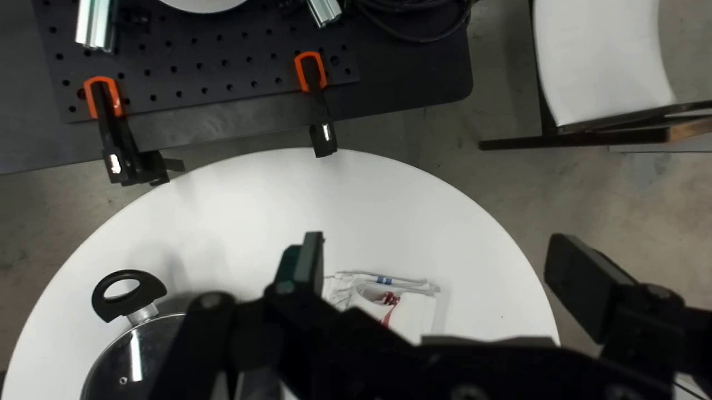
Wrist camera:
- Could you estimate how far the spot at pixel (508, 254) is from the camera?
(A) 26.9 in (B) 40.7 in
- (A) 26.9 in
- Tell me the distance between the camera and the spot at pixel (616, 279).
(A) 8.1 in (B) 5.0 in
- (B) 5.0 in
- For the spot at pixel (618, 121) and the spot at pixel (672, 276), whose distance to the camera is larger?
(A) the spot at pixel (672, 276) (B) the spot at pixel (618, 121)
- (A) the spot at pixel (672, 276)
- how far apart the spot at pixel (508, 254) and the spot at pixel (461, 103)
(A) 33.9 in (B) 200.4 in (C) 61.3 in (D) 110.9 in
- (A) 33.9 in
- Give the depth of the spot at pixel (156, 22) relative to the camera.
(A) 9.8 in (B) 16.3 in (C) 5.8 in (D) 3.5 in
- (B) 16.3 in
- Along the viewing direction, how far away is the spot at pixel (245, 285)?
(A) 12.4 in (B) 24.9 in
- (B) 24.9 in
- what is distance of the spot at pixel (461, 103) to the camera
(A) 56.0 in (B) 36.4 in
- (A) 56.0 in
